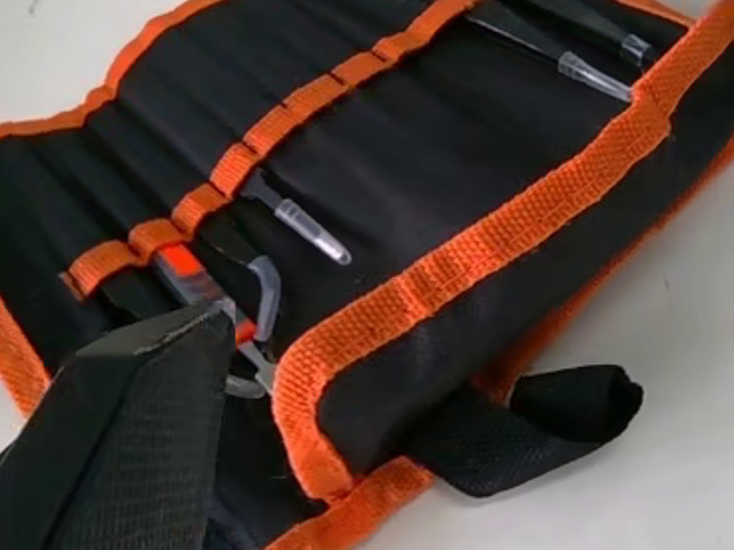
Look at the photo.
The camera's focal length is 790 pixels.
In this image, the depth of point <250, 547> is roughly 0.166 m.
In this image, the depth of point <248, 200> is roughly 0.214 m.
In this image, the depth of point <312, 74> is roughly 0.231 m.
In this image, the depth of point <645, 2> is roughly 0.218 m.
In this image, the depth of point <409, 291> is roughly 0.159 m.
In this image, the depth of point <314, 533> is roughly 0.167 m.
